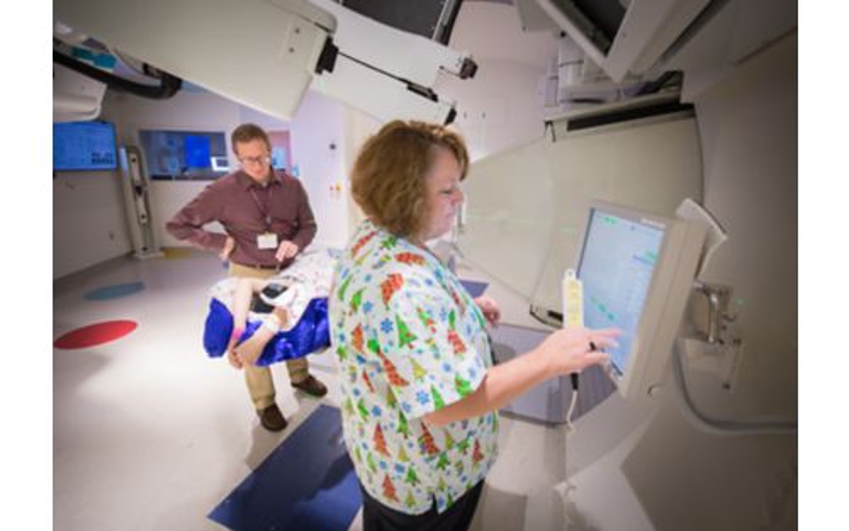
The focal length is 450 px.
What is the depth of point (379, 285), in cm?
99.3
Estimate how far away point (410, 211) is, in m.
1.10
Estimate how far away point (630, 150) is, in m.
2.08
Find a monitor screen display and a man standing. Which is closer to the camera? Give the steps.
Monitor screen display: pixel (637, 287), depth ≈ 105.5 cm
Man standing: pixel (255, 243), depth ≈ 234.7 cm
Comparison: 105.5 < 234.7
Answer: monitor screen display
